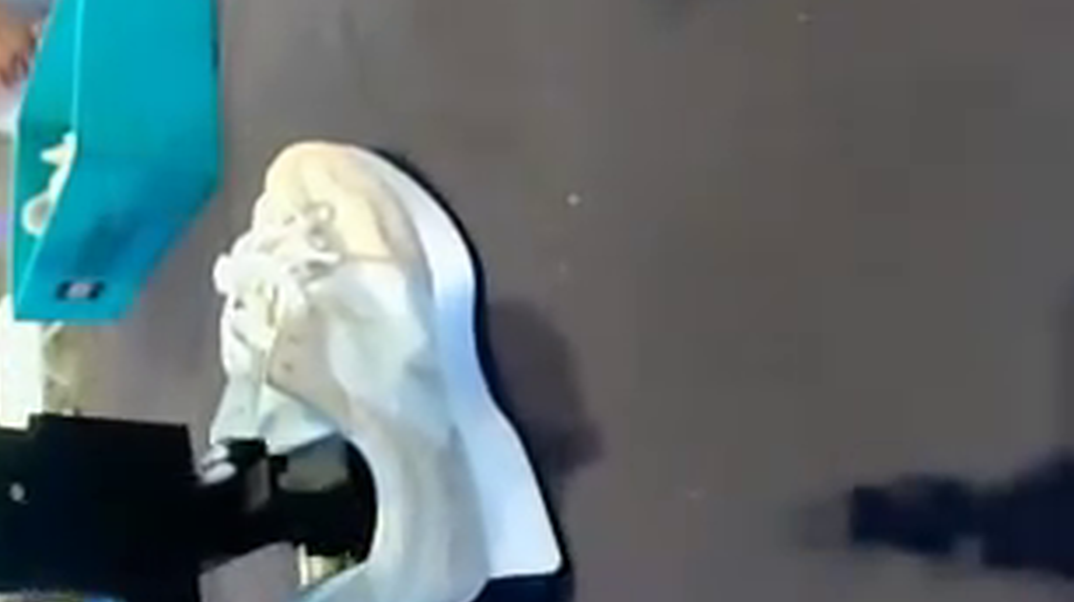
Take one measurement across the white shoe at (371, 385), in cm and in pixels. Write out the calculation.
Physical size: about 13.0 cm
Edge pixels: (216, 434), (476, 353)
Size in the image = sqrt((476 - 216)^2 + (434 - 353)^2) = 272 px
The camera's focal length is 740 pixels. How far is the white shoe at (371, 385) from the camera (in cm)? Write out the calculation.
Depth = focal length * physical size / size in the image = 740 * 13.0 / 272 = 35.4 cm
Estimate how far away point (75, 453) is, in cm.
22.4
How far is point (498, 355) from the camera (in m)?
0.362
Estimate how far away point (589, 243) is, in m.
0.315
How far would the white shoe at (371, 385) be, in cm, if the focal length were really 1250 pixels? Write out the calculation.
Depth = focal length * physical size / size in the image = 1250 * 13.0 / 272 = 59.7 cm
